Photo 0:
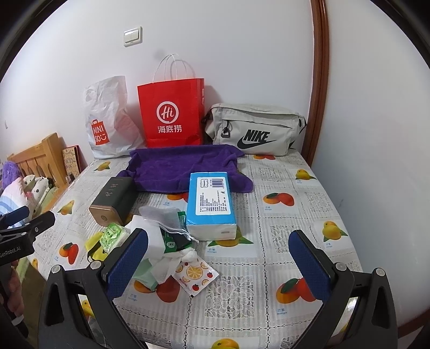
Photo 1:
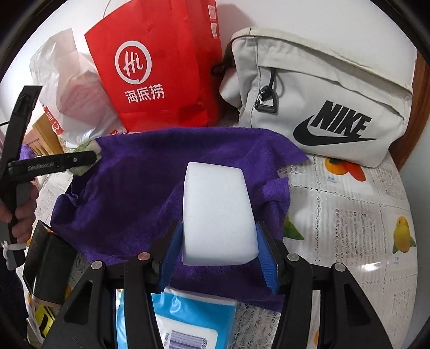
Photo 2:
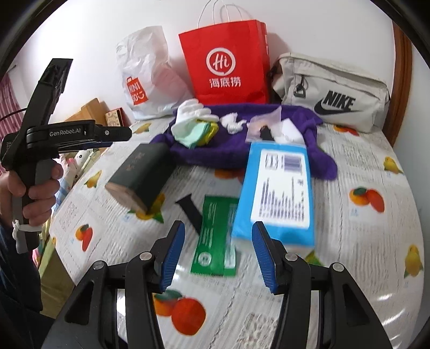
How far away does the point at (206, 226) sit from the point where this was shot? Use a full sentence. The range from the camera to the point at (206, 226) is 229 millimetres.
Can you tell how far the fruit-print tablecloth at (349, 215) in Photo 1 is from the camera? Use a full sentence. The camera is separated from the fruit-print tablecloth at (349, 215) in Photo 1 by 167 millimetres.
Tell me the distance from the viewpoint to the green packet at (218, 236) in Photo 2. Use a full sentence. The camera sees the green packet at (218, 236) in Photo 2 at a depth of 213 millimetres.
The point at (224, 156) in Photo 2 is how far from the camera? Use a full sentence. From where the picture was taken, the point at (224, 156) in Photo 2 is about 281 millimetres away.
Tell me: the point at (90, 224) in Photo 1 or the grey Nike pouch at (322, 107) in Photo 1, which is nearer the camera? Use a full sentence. Comparing the point at (90, 224) in Photo 1 with the grey Nike pouch at (322, 107) in Photo 1, the nearer to the camera is the grey Nike pouch at (322, 107) in Photo 1.
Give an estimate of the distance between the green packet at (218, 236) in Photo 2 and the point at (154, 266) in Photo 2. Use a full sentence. Taking depth into account, the green packet at (218, 236) in Photo 2 and the point at (154, 266) in Photo 2 are 152 millimetres apart.
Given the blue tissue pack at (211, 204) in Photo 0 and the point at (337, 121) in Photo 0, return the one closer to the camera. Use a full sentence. Of the two, the blue tissue pack at (211, 204) in Photo 0 and the point at (337, 121) in Photo 0, the one nearest the camera is the blue tissue pack at (211, 204) in Photo 0.
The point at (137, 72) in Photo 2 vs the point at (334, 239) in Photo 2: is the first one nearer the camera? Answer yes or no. No.
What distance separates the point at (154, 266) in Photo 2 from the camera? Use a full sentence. The point at (154, 266) in Photo 2 is at a depth of 67 millimetres.
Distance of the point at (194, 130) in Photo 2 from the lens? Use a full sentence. By my estimate, the point at (194, 130) in Photo 2 is 329 millimetres from the camera.
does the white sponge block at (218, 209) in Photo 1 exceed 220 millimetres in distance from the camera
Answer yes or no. No.
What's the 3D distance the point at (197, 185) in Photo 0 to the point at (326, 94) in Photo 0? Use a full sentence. The direct distance between the point at (197, 185) in Photo 0 and the point at (326, 94) in Photo 0 works out to 663 millimetres.
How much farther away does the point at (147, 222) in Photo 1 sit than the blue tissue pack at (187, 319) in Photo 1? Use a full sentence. The point at (147, 222) in Photo 1 is farther from the camera than the blue tissue pack at (187, 319) in Photo 1 by 106 millimetres.
